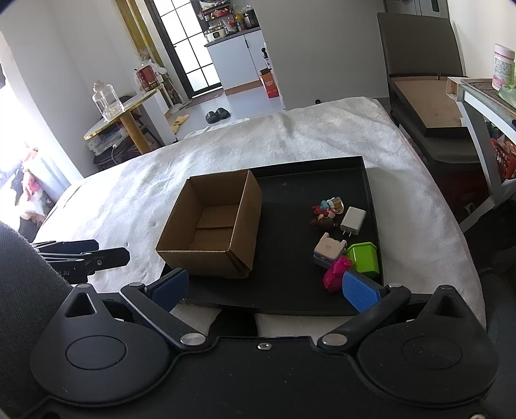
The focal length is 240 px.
Question: Guess how far the white charger seen at x=353, y=220 is from the lens. Use centimeters.
Answer: approximately 39.1 centimetres

Question: Say the depth of the green block seen at x=364, y=259. Use centimeters.
Answer: approximately 31.5 centimetres

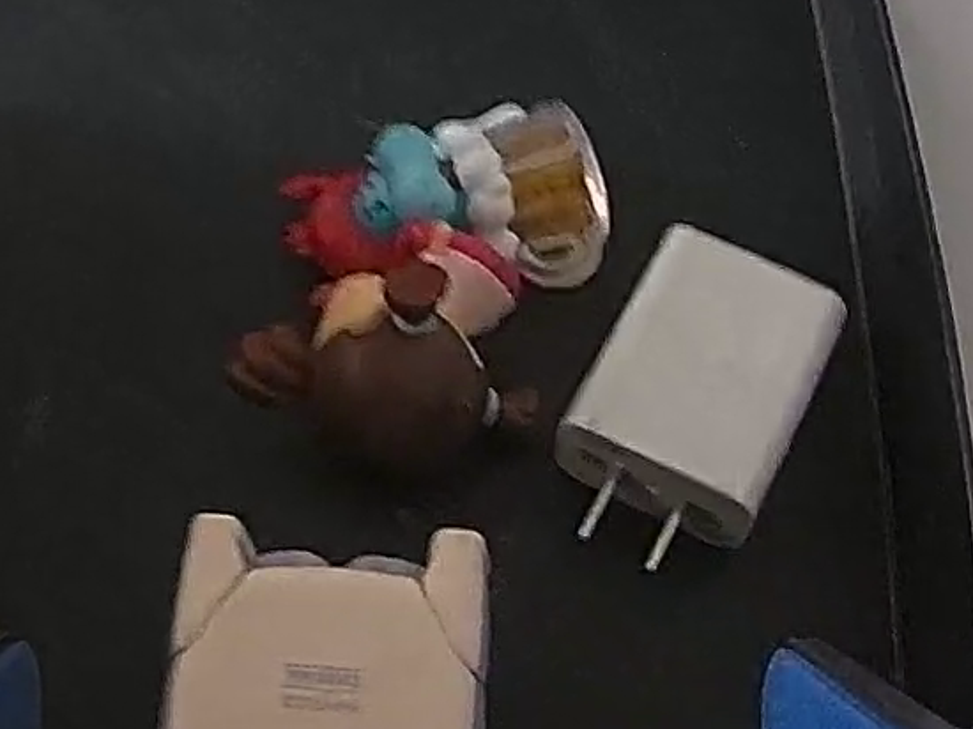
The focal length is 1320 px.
Question: Guess how far the white charger seen at x=699, y=391 is from the lens. Use centimeters.
Answer: approximately 20.2 centimetres

Question: Say the depth of the black tray seen at x=876, y=156. Use centimeters.
Answer: approximately 23.0 centimetres

